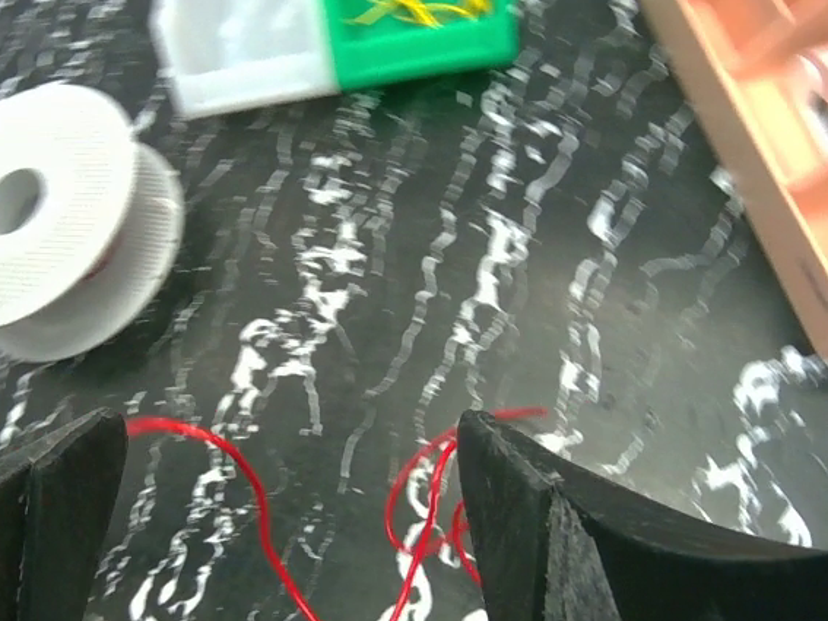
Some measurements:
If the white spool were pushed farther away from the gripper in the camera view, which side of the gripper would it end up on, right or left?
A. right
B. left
B.
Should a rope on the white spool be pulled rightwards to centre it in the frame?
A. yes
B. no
A.
